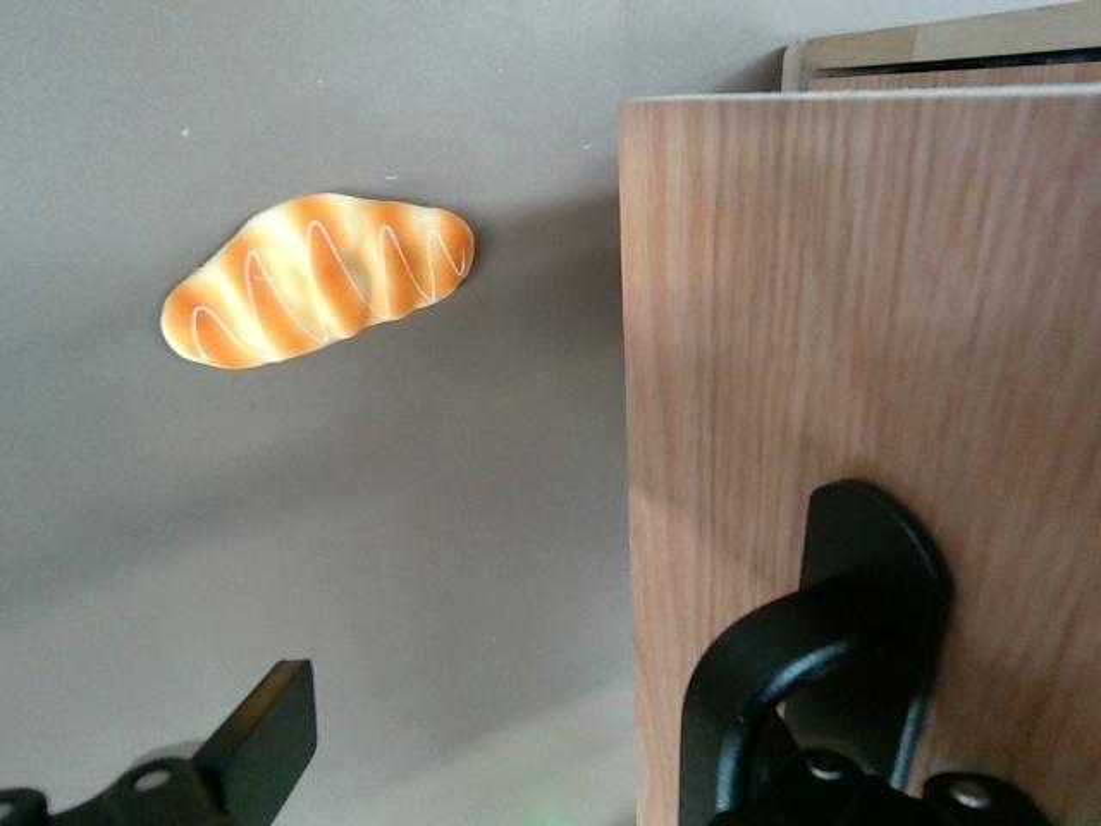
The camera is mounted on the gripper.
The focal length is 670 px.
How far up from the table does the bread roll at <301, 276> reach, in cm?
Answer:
around 4.1 centimetres
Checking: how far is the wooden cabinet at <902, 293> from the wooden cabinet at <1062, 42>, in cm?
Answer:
around 20.9 centimetres
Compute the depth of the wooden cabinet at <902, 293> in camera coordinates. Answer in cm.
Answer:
around 11.0 centimetres
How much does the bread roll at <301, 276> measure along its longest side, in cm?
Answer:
around 13.4 centimetres
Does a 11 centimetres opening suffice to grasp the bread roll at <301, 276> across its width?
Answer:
yes
